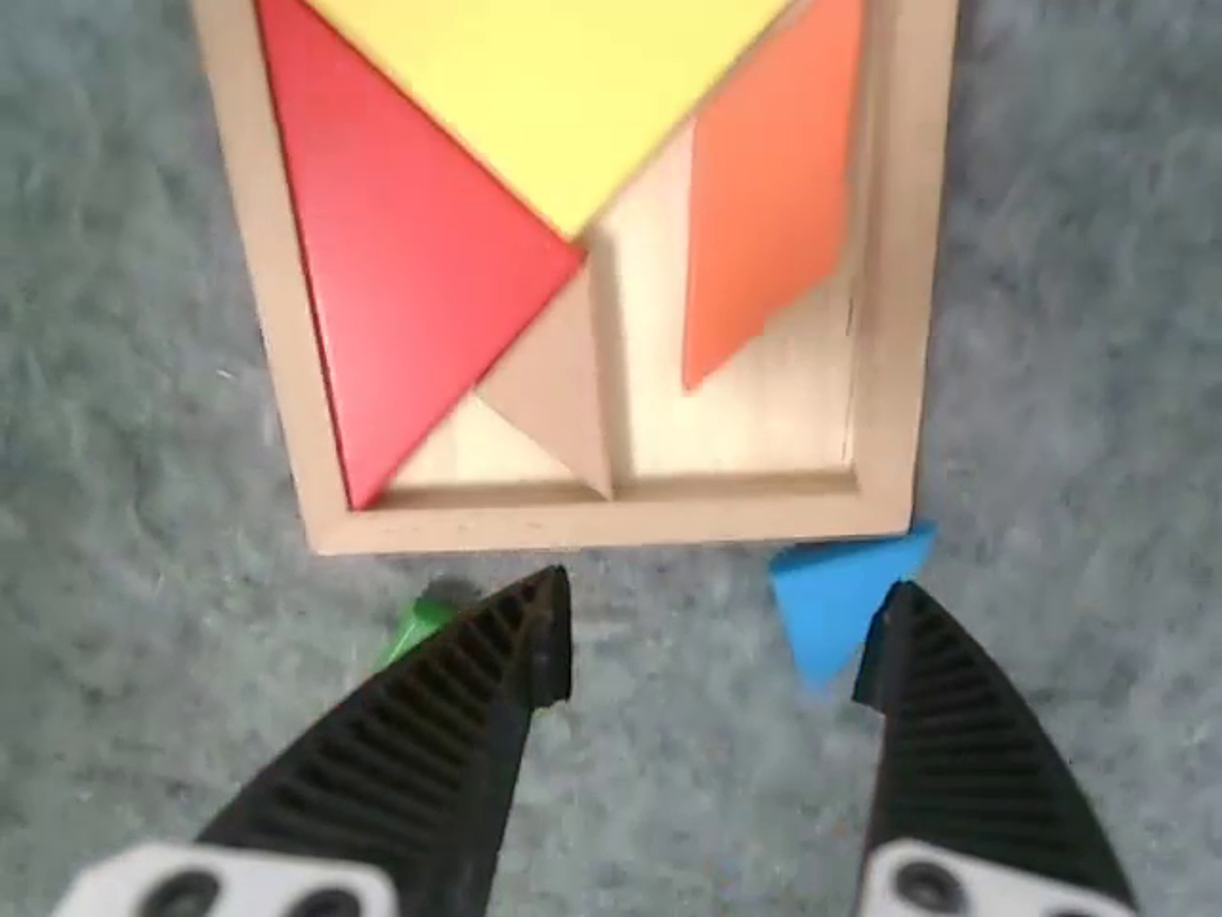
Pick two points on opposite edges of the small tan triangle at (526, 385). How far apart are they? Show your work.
Real size ≈ 2.4 cm
Edge pixels: (477, 390), (599, 379)
Size in pixels = √((599 - 477)² + (390 - 379)²) = 122 px
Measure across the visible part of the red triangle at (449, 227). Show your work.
Real size ≈ 4.2 cm
Edge pixels: (305, 255), (532, 212)
Size in pixels = √((532 - 305)² + (255 - 212)²) = 231 px
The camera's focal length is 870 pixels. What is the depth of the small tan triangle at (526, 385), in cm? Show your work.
Distance from the camera = focal length × real size / size in pixels = 870 × 2.4 / 122 = 17.1 cm
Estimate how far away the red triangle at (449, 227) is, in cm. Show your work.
Distance from the camera = focal length × real size / size in pixels = 870 × 4.2 / 231 = 15.8 cm
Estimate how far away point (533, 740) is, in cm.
21.1
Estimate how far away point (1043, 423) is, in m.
0.177
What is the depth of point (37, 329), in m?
0.173
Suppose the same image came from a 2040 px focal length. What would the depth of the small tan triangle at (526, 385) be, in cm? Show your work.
Distance from the camera = focal length × real size / size in pixels = 2040 × 2.4 / 122 = 40.1 cm
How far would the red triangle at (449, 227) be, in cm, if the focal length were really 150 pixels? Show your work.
Distance from the camera = focal length × real size / size in pixels = 150 × 4.2 / 231 = 2.7 cm
